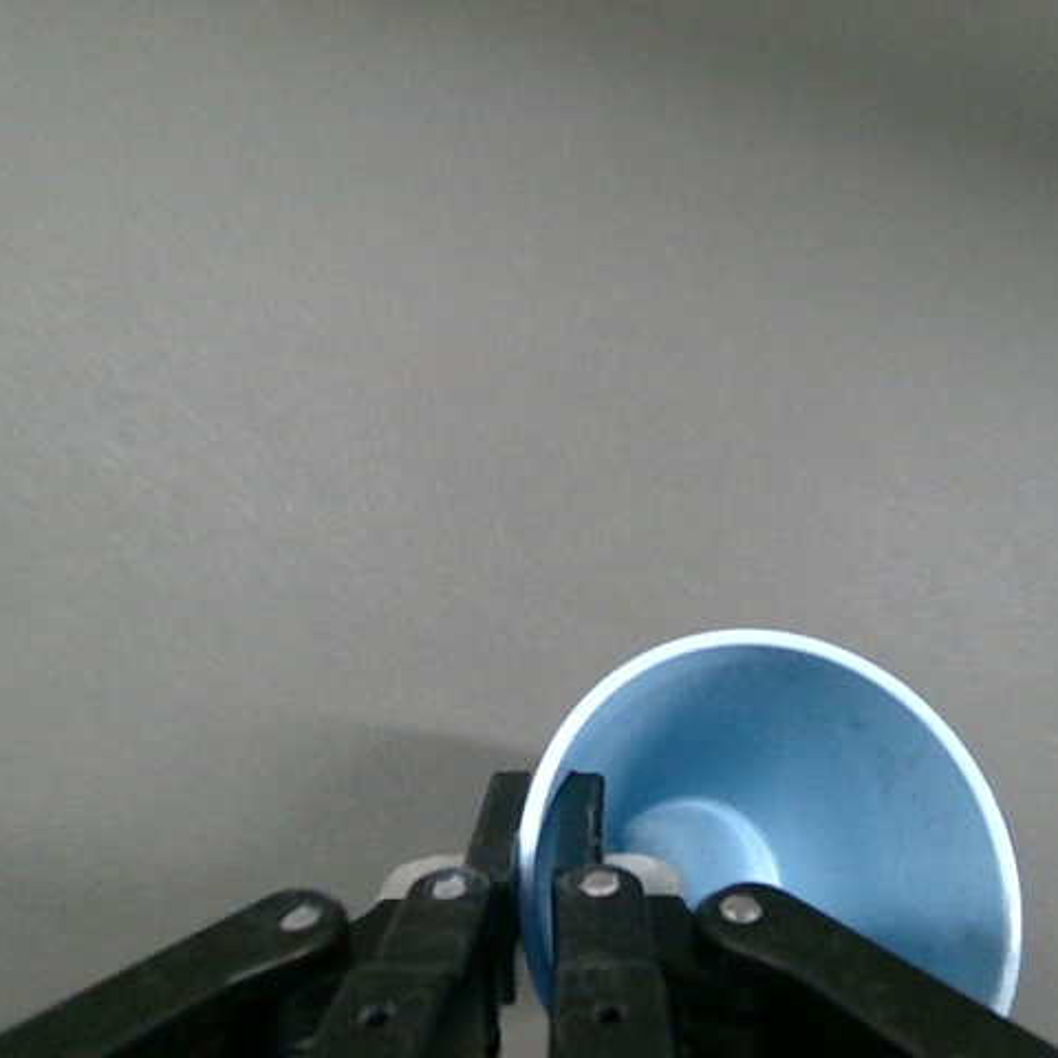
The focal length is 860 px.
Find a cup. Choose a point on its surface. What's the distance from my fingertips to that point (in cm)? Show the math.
Where the fingertips would meet: pixel (548, 861), depth ≈ 16.4 cm
Cup: pixel (816, 805), depth ≈ 19.1 cm
Ahead = object depth − fingertip depth = 19.1 − 16.4 = 2.7 cm
Right of the fingertips ≈ 5.8 cm
Down from the fingertips ≈ -0.2 cm
Total distance = √(ahead² + right² + down²) = √(2.7² + 5.8² + (-0.2)²) = 6.4 cm
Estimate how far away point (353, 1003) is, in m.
0.088
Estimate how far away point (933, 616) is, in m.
0.278
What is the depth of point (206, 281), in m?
0.266
